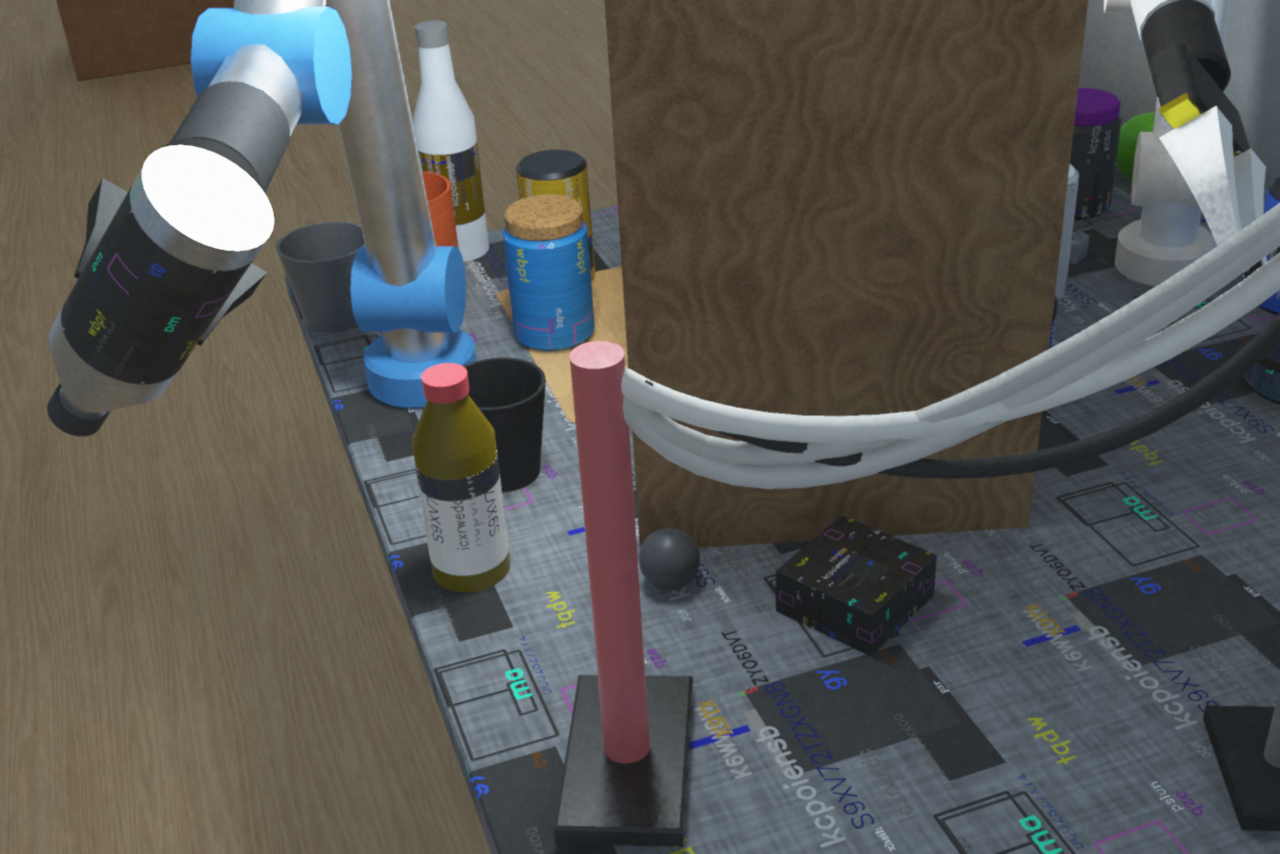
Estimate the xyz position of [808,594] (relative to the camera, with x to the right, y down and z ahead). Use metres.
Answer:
(0.111, 0.110, 0.974)

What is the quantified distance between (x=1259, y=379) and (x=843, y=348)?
0.42 meters

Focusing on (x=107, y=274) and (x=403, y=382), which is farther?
(x=403, y=382)

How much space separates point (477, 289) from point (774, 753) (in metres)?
0.67

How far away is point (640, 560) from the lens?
3.337ft

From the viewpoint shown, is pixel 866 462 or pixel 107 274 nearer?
pixel 107 274

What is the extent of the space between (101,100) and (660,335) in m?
3.28

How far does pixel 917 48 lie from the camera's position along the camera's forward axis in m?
0.88

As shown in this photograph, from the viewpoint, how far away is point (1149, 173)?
1.31 m

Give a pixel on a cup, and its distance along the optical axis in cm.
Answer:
[512, 419], 109.6 cm

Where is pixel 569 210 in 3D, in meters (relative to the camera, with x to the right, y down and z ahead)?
(-0.061, -0.186, 1.274)

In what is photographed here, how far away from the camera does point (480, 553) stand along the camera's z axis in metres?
1.02

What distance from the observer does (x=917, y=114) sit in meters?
0.90

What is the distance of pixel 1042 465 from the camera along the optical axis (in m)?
0.75

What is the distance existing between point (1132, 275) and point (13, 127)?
3143mm

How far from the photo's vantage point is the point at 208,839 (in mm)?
1695

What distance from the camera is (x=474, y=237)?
1476 millimetres

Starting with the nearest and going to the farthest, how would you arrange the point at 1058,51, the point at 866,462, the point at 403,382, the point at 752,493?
1. the point at 866,462
2. the point at 1058,51
3. the point at 752,493
4. the point at 403,382
